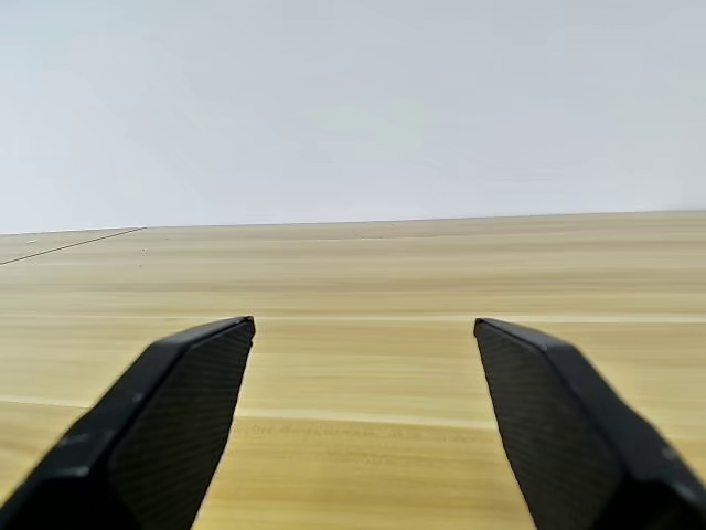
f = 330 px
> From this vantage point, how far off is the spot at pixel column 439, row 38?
0.468 m
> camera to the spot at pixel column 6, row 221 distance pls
0.644 m
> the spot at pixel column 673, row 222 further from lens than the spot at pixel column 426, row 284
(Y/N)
Y
